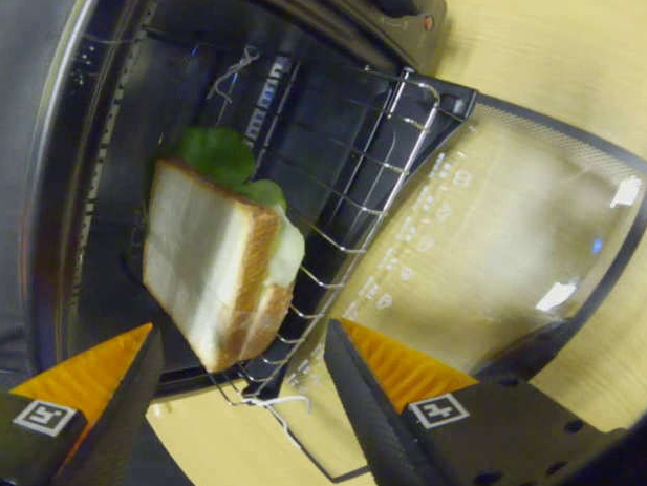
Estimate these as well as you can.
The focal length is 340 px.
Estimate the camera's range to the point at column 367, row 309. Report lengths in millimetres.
I'd estimate 237 mm.

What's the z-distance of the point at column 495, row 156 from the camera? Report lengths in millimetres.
Somewhere near 182 mm.

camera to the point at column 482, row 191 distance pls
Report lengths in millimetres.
Close to 189 mm.

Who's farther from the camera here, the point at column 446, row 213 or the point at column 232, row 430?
That would be the point at column 232, row 430.

